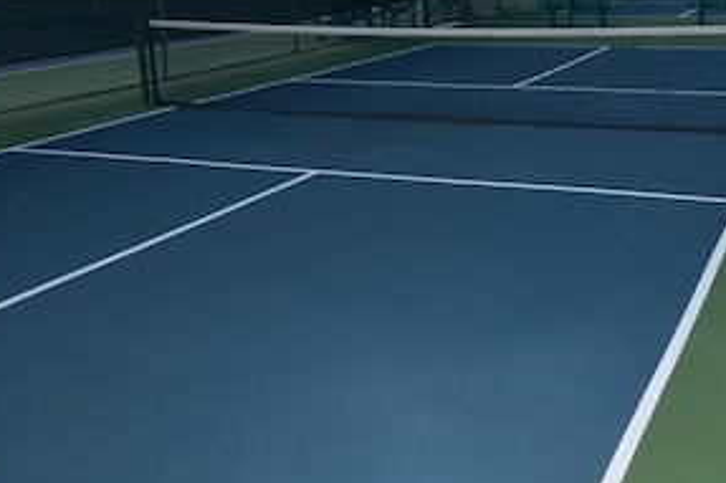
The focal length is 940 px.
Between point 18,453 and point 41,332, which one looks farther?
point 41,332

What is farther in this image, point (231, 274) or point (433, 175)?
point (433, 175)

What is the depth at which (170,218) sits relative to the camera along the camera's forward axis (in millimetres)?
8279

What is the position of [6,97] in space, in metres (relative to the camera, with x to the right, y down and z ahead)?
(-5.67, -2.35, 15.43)

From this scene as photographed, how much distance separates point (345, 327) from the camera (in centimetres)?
588

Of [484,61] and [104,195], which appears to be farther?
[484,61]

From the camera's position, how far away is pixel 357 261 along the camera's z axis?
6993 mm

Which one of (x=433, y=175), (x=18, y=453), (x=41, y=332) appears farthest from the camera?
(x=433, y=175)

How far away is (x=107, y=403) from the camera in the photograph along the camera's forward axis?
5.16m

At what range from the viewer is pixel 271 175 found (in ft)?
31.3

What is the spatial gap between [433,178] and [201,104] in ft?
18.3

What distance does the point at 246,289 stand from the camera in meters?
6.57

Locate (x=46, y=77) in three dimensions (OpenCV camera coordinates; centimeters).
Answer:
(-586, -310, 1787)

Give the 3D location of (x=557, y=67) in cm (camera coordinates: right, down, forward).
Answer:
(353, -316, 1654)

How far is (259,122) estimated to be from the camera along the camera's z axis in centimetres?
1226

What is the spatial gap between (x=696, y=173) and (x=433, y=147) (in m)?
2.96

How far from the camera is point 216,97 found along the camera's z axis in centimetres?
1437

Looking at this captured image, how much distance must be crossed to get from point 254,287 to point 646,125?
6.37 m

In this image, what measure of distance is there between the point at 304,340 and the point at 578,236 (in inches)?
102

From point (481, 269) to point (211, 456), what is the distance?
107 inches

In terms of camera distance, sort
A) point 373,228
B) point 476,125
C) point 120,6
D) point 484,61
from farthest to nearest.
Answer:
point 120,6 > point 484,61 > point 476,125 > point 373,228

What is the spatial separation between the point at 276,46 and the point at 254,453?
52.8ft

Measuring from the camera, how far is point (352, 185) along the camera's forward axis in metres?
9.04
